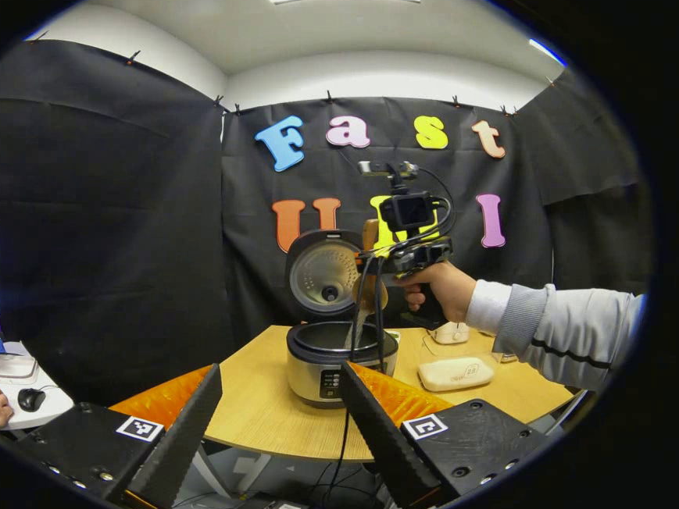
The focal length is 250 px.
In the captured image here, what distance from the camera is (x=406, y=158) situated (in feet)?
3.694

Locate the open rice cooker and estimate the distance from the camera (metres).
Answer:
(334, 350), 0.415 metres

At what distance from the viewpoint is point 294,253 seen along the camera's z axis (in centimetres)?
54.2

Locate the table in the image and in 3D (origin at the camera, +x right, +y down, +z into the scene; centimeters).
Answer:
[265, 413], at (-12.5, 35.2, 37.5)

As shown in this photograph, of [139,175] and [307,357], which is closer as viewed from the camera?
[307,357]

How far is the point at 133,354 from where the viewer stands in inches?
23.36

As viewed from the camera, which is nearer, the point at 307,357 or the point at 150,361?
the point at 307,357

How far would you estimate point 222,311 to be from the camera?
1043 mm

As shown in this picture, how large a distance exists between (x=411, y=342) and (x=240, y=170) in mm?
1141

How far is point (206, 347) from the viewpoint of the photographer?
93.2 cm

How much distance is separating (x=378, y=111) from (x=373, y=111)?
0.098 ft

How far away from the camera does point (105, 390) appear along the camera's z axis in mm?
433

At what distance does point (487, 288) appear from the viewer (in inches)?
11.97

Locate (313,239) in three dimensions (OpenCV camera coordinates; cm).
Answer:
(-5.6, -3.8, 54.0)

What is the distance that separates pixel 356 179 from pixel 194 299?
0.954m

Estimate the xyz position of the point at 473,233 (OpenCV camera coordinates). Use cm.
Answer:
(66.4, -11.9, 108.7)

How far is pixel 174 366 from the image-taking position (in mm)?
761

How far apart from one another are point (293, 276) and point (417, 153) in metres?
0.992

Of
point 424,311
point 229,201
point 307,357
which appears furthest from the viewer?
point 229,201
